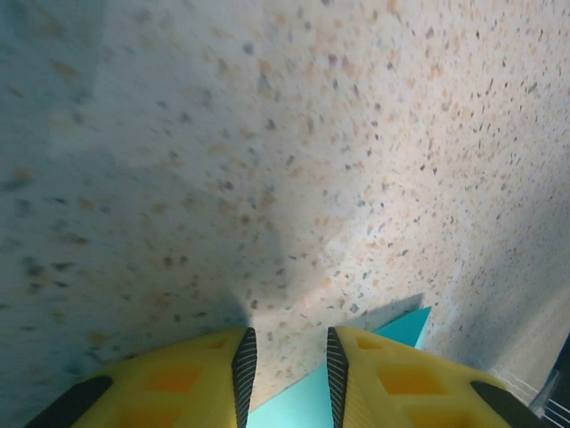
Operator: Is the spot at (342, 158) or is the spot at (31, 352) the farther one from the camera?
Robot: spot at (342, 158)
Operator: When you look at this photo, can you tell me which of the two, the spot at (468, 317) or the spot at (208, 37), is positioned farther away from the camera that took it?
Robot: spot at (468, 317)
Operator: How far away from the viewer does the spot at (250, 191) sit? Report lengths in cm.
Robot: 7.7
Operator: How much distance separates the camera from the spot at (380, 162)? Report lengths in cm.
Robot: 10.1
